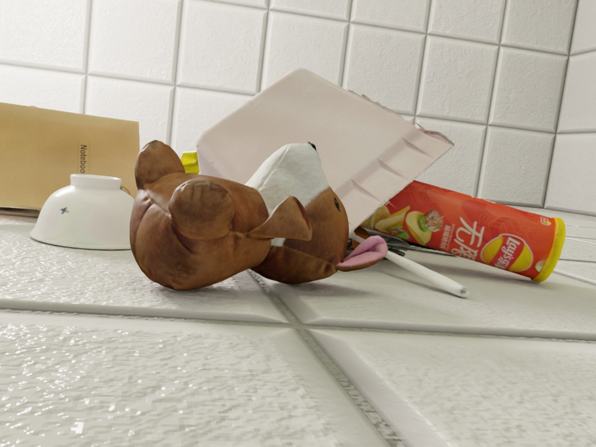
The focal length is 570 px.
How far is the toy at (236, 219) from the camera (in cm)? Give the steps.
Edge pixels: (136, 186), (386, 255)
True size: about 20.1 cm
Size in pixels = sqrt((386 - 136)^2 + (255 - 186)^2) = 259 px
Depth = focal length * true size / size in pixels = 570 * 20.1 / 259 = 44.2 cm
